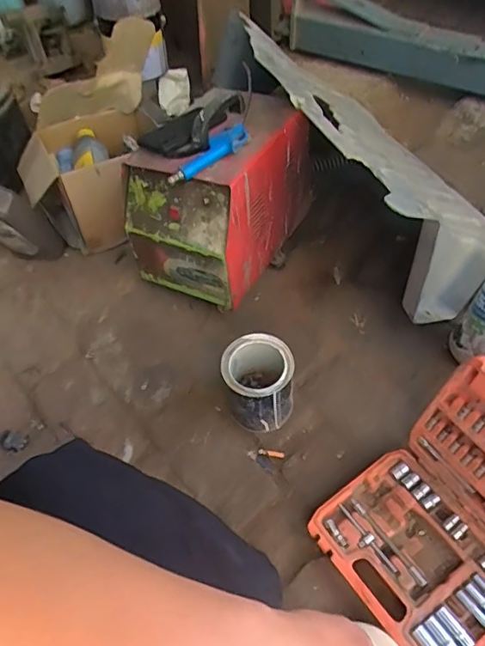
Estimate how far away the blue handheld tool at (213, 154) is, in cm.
82.7
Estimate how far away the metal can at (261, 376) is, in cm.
81.4
